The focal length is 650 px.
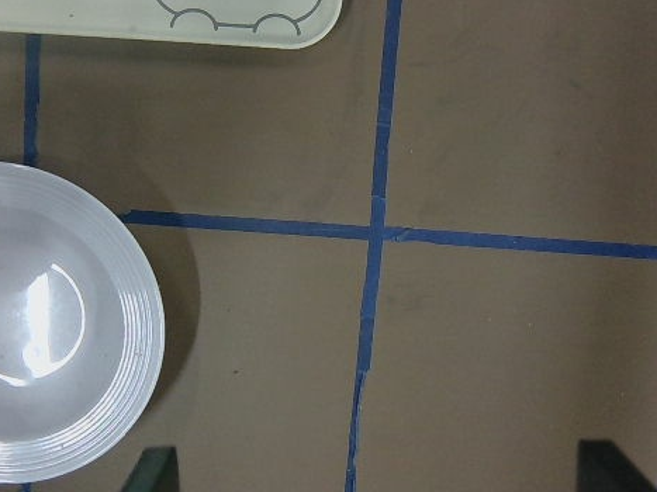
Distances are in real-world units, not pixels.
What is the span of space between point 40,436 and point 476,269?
33.2 centimetres

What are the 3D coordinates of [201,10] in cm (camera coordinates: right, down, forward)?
(-8.5, -15.9, 43.5)

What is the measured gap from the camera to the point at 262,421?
1.611ft

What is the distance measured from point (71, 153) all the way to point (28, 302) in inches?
4.35

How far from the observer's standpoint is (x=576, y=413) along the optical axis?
0.495 metres

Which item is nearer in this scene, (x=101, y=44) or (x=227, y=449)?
(x=101, y=44)

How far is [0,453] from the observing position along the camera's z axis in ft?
1.522

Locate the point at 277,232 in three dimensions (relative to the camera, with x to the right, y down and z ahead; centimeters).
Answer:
(-3.6, -1.0, 46.7)

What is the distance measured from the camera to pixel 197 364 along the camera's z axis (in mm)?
483

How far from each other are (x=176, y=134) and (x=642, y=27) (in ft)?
1.083

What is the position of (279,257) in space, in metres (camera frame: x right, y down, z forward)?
(-0.035, 0.008, 0.470)

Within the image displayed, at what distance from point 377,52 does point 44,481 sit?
40.0cm

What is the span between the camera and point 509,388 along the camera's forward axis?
1.609 feet

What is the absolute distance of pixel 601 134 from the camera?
459 millimetres

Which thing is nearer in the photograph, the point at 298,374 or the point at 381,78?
the point at 381,78

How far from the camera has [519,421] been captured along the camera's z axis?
495 millimetres

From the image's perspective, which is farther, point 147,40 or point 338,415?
point 338,415

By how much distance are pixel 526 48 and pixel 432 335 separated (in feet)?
0.700

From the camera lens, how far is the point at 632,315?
0.482m

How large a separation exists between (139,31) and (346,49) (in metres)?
0.141

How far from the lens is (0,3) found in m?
0.433
